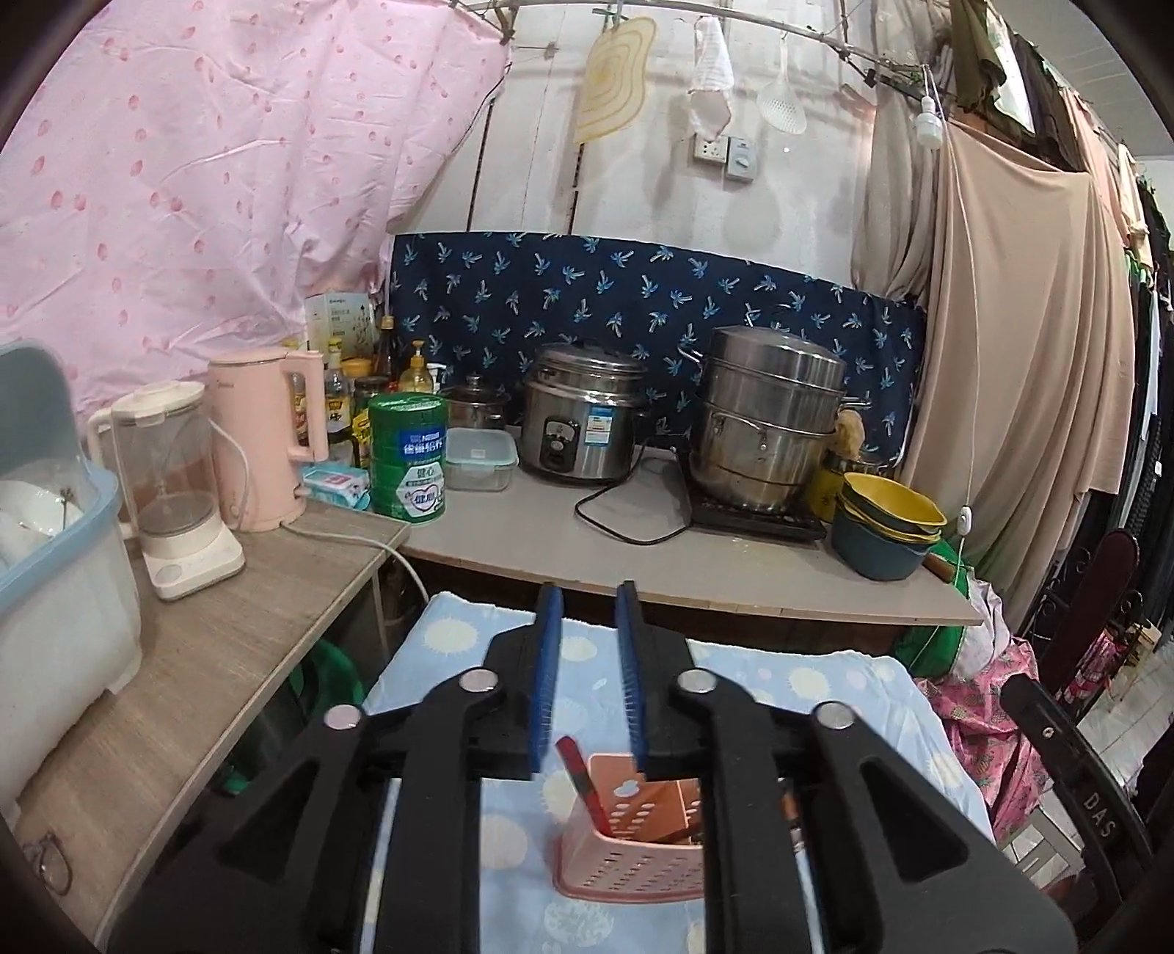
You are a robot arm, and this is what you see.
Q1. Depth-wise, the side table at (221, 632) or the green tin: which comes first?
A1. The side table.

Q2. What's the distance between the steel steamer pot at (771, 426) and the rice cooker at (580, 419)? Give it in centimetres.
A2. 34.5 cm.

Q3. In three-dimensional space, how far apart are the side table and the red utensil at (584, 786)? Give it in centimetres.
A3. 41.8 cm.

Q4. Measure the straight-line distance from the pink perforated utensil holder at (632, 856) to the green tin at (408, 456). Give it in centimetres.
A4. 57.6 cm.

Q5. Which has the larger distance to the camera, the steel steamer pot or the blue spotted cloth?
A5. The steel steamer pot.

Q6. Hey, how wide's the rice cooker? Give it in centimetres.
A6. 22.4 cm.

